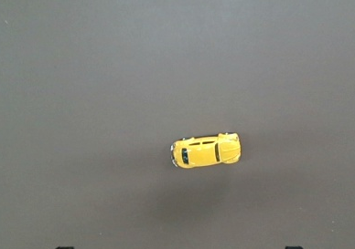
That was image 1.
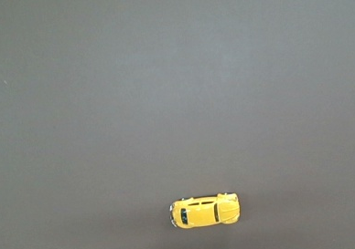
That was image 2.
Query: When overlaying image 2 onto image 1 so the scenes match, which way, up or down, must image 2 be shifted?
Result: Up
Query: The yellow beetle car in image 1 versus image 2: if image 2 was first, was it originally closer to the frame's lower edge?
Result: Yes
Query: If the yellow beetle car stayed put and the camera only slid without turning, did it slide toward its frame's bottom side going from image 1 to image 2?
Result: No
